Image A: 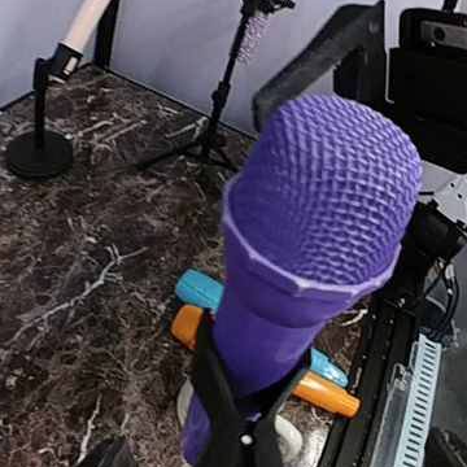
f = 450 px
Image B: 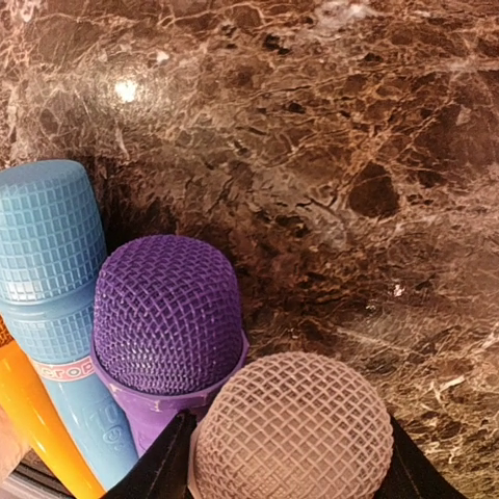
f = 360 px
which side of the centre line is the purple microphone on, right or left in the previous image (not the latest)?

Right.

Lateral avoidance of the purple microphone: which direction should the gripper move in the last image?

Right.

